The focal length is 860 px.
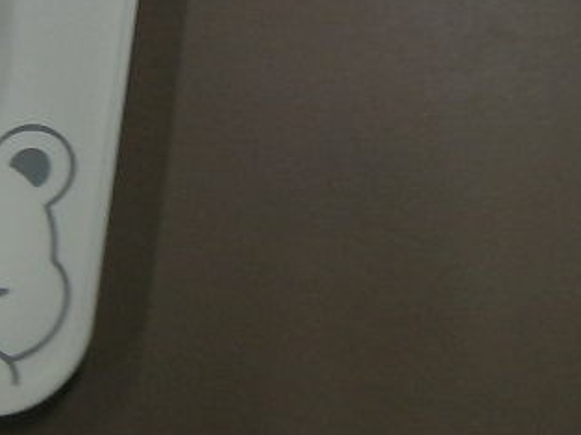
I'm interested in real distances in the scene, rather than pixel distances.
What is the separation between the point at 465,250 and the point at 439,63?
79 millimetres

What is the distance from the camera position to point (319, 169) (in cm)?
35.3

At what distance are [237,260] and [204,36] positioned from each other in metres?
0.096

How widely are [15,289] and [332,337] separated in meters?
0.127

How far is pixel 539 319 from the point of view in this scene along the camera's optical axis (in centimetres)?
34.5

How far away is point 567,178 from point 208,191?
14.7cm

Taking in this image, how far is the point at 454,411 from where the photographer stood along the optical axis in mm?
342

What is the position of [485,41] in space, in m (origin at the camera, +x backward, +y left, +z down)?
(-0.359, -0.083, -0.075)

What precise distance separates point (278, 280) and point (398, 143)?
7.5 centimetres

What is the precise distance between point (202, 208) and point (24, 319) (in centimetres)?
8.2

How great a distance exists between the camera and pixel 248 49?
1.180 feet

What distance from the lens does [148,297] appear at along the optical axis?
347mm

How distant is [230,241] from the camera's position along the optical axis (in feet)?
1.148

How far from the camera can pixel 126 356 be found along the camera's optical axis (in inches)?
13.57

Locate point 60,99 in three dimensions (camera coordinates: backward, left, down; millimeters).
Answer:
(-355, 96, -50)

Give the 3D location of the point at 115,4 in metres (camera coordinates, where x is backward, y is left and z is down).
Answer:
(-0.360, 0.075, -0.091)

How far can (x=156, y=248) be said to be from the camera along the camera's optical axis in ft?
1.147

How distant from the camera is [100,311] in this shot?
0.347m
